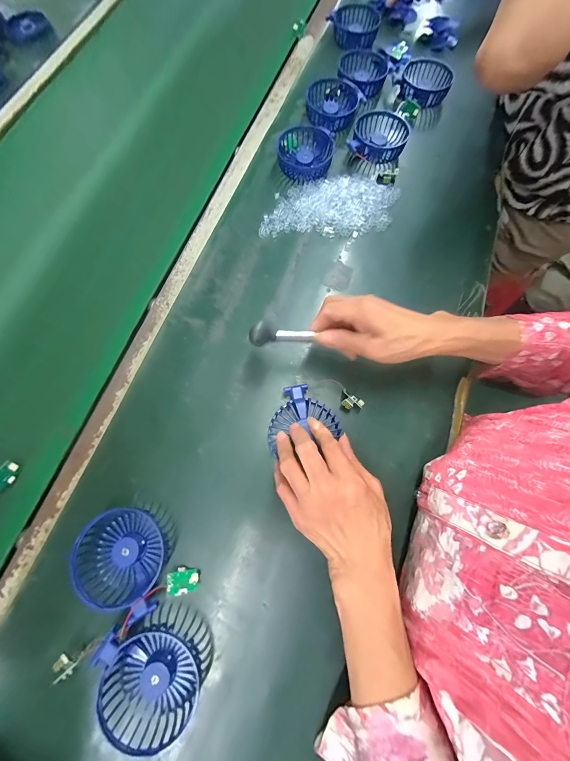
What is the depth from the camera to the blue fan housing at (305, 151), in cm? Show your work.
Edge pixels: (303, 125), (303, 183)
Actual span parallel to the image plane ~ 9.4 cm
Span in pixels = 183 - 125 = 58 px
Focal length ~ 300 px
Distance = focal length * actual span / span in pixels = 300 * 9.4 / 58 = 48.6 cm
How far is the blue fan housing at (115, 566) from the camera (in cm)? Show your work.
Edge pixels: (69, 558), (169, 557)
Actual span parallel to the image plane ~ 10.5 cm
Span in pixels = sqrt((169 - 69)**2 + (558 - 557)**2) = 100 px
Distance = focal length * actual span / span in pixels = 300 * 10.5 / 100 = 31.5 cm
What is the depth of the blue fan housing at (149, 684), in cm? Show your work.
Edge pixels: (152, 628), (151, 756)
Actual span parallel to the image plane ~ 12.0 cm
Span in pixels = sqrt((152 - 151)**2 + (756 - 628)**2) = 128 px
Distance = focal length * actual span / span in pixels = 300 * 12.0 / 128 = 28.1 cm
